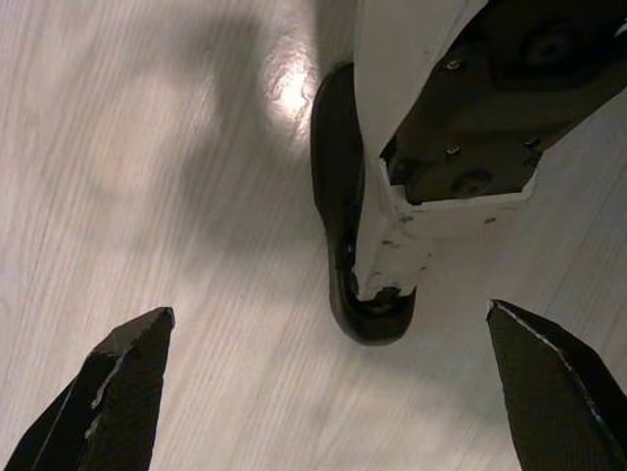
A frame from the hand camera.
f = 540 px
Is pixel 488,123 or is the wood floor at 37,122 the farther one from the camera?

the wood floor at 37,122

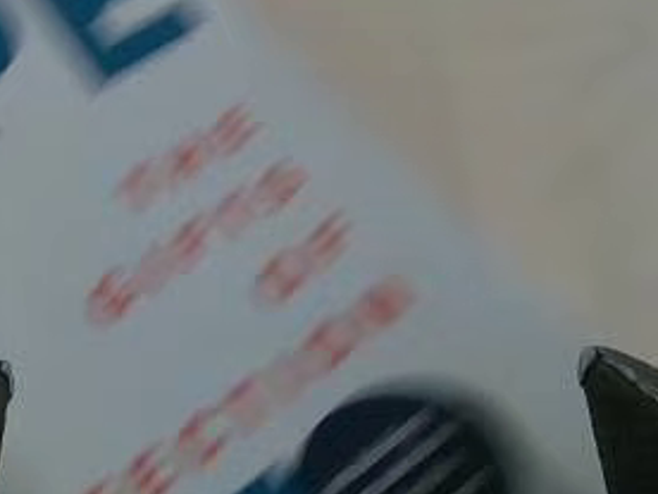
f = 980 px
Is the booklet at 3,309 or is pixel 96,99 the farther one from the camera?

pixel 96,99

